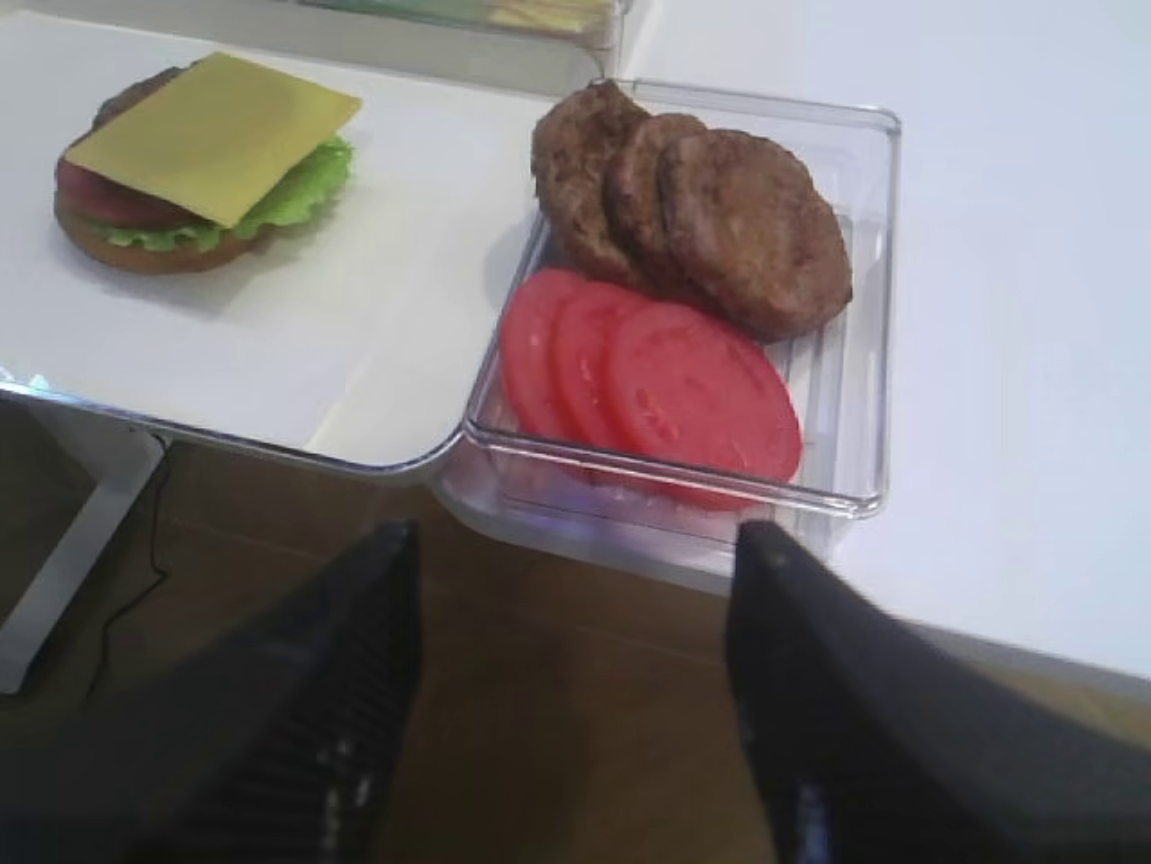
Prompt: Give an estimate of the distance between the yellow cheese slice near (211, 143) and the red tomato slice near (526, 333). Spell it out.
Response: seventeen centimetres

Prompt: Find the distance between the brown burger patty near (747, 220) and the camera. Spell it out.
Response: thirty-four centimetres

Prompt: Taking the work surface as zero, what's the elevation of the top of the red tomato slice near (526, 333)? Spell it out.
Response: five centimetres

